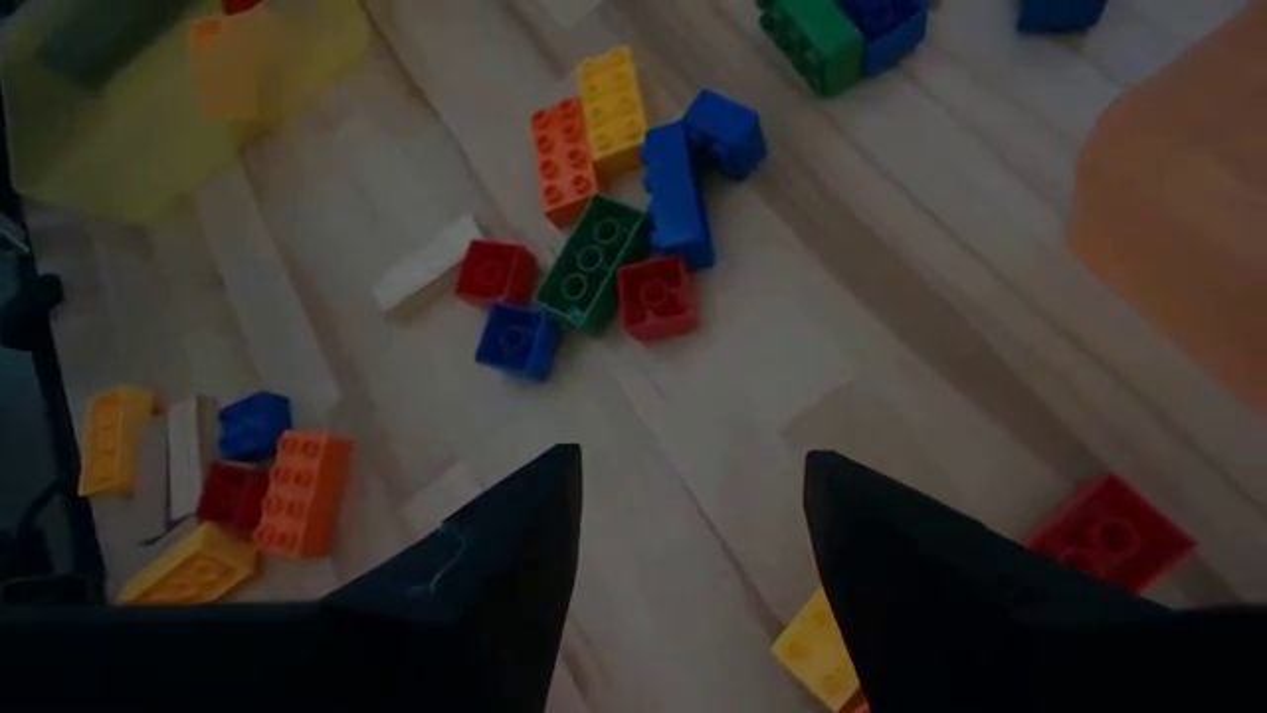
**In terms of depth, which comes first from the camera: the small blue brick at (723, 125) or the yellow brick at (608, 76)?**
The small blue brick, it seems.

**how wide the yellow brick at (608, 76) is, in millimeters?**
About 31 mm, judging by the image.

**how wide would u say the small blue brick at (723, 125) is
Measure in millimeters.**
Maybe 29 mm.

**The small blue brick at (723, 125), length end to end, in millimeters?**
42 mm.

